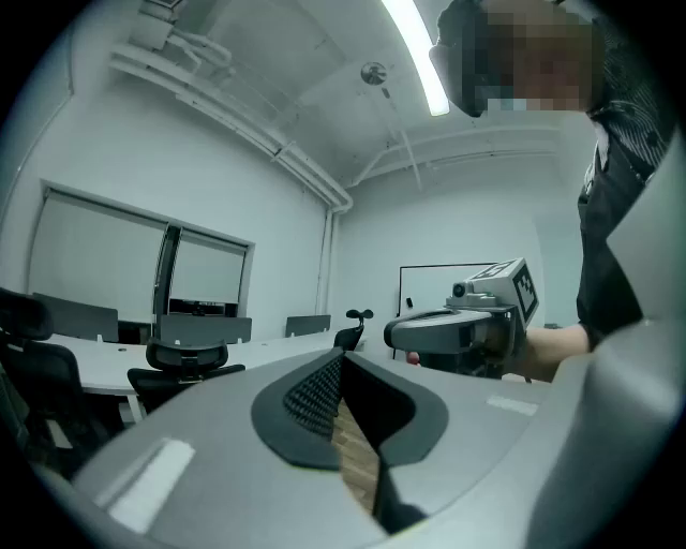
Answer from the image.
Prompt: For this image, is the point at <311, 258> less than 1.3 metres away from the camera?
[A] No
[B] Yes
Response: A

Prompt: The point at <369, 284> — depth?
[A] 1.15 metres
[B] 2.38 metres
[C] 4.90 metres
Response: B

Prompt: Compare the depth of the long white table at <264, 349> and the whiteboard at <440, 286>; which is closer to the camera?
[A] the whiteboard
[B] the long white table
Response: B

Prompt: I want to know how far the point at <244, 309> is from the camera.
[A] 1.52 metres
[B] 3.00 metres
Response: A

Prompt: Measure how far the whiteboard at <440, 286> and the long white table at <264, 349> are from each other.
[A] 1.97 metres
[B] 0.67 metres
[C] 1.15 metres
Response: A

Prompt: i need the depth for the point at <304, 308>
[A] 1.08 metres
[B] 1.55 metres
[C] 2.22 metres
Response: C

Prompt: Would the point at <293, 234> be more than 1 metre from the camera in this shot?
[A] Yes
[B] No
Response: A

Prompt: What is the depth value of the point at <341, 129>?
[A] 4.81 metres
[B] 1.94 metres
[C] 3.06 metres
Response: B

